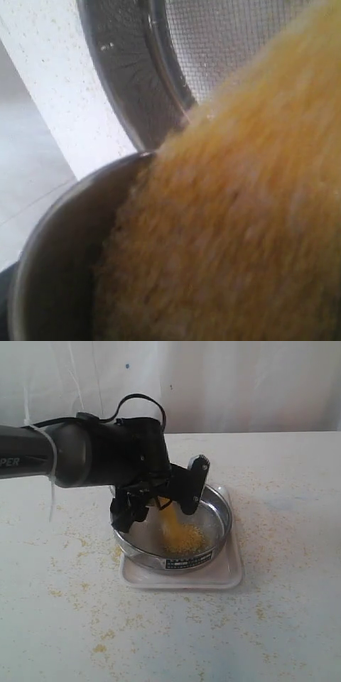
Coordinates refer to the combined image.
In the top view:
The spot at [0, 78] is how far from the camera, in centimetres?
Answer: ~43.3 cm
How far do you reckon the spot at [54, 143] is from the spot at [155, 22], in centimetres?
Answer: ~34.9 cm
i need the depth for the spot at [15, 178]
I need it in centimetres.
Answer: ~47.1 cm
What's the distance to the spot at [95, 101] from the camera position, in centimetres?
Answer: ~32.5 cm
